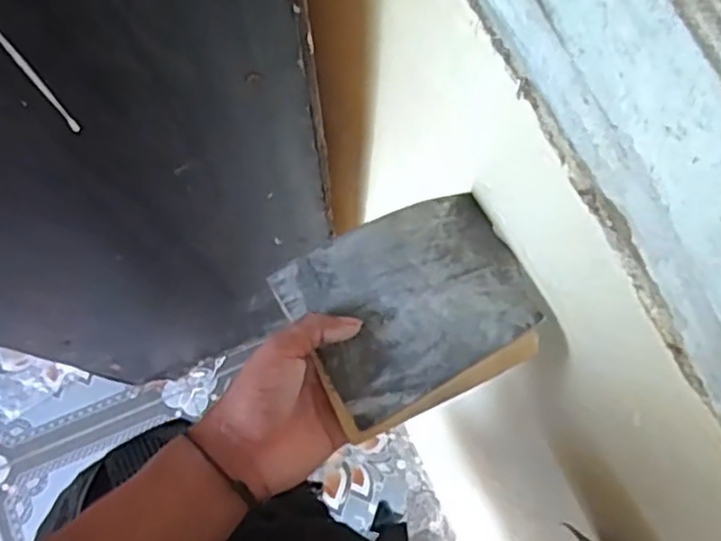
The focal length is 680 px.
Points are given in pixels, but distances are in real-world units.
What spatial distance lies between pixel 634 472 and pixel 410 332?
0.154 metres

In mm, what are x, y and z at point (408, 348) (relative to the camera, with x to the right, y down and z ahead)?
(29, 47, 410)

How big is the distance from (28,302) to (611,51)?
67.8 centimetres

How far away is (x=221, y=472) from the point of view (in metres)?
0.364

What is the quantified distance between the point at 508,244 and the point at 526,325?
60 mm

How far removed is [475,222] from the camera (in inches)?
17.74

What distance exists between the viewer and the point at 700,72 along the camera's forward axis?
0.219 m

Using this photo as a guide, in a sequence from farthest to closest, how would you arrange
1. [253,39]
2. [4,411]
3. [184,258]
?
[4,411]
[184,258]
[253,39]

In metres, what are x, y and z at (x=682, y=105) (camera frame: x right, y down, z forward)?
(0.110, -0.056, 0.232)

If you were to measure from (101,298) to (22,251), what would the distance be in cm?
20.1

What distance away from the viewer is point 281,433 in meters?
0.381

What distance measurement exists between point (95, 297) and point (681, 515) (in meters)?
0.672

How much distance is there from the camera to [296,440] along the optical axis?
0.389 m

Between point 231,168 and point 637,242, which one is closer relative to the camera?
point 637,242

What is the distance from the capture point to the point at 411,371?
16.05 inches

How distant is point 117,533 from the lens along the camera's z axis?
334 mm

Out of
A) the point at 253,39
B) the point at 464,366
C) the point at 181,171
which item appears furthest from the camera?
the point at 181,171

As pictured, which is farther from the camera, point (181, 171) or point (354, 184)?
point (354, 184)

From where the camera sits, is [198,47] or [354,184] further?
[354,184]

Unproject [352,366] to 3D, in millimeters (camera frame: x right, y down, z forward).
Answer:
(-5, 59, 414)

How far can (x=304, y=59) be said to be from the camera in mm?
505

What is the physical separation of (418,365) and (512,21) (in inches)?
7.80

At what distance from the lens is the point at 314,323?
15.44 inches
